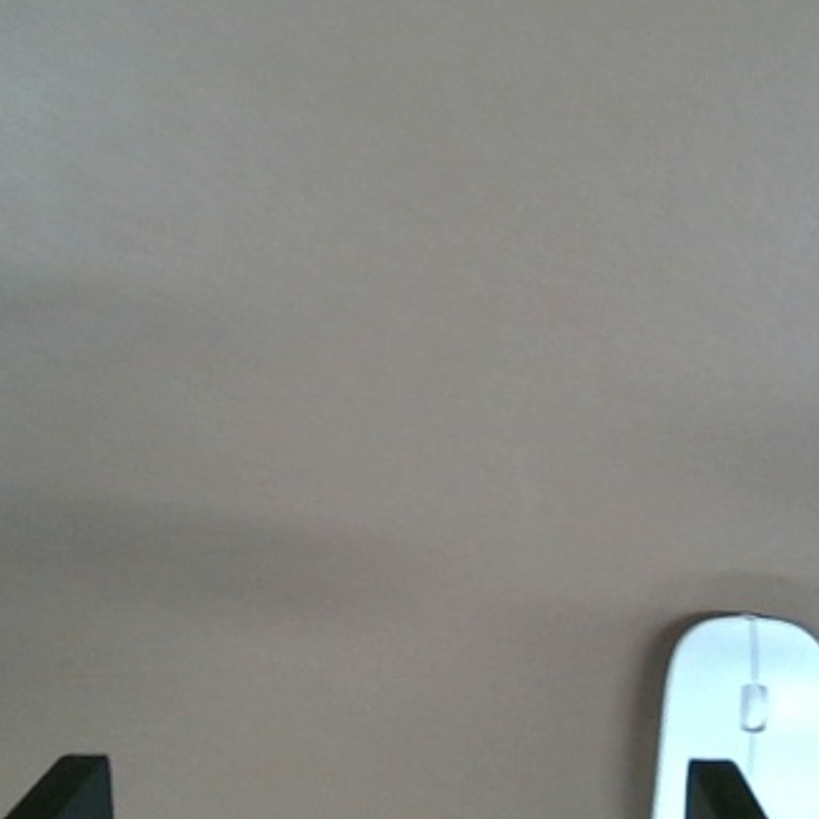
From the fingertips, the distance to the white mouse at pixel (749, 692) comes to 0.186 metres.
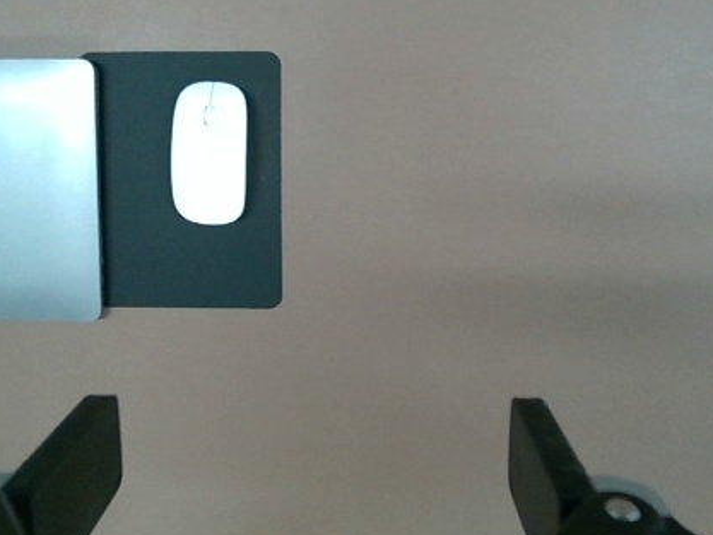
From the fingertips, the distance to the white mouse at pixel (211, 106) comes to 0.386 metres.
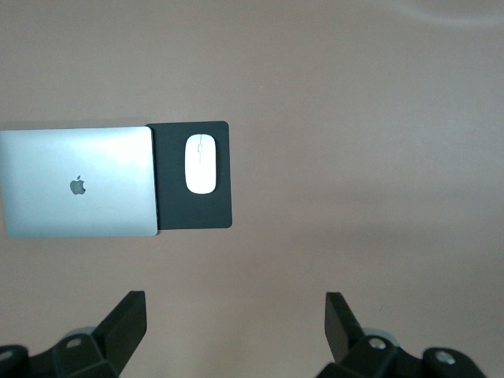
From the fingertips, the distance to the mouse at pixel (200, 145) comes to 0.447 metres.
